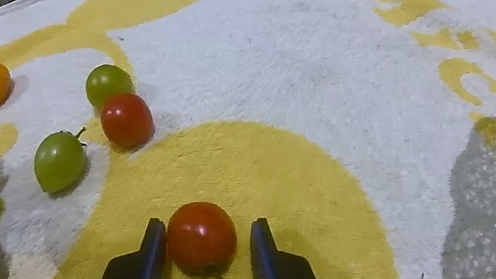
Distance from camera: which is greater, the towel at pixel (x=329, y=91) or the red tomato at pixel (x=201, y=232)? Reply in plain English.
The towel, it's more distant.
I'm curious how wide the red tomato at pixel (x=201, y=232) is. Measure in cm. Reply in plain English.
Probably around 2.5 cm.
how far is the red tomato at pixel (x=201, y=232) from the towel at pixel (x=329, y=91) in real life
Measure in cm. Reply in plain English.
It comes to 11.1 cm.
